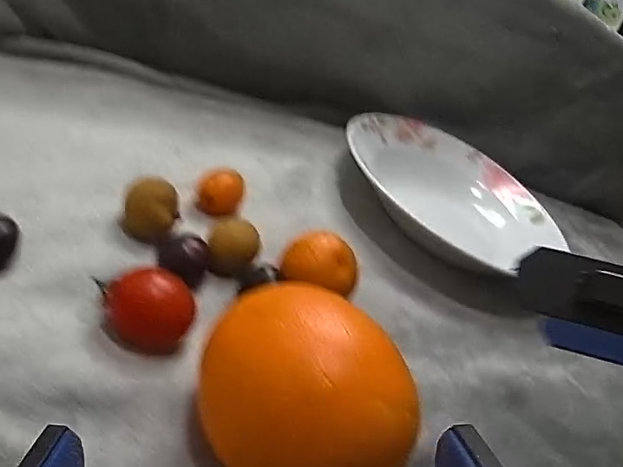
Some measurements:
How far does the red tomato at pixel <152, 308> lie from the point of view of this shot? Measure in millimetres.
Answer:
185
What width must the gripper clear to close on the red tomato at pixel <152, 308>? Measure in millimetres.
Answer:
33
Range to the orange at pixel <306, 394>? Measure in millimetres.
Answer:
140
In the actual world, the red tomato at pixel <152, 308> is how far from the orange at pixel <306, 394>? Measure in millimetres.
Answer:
71
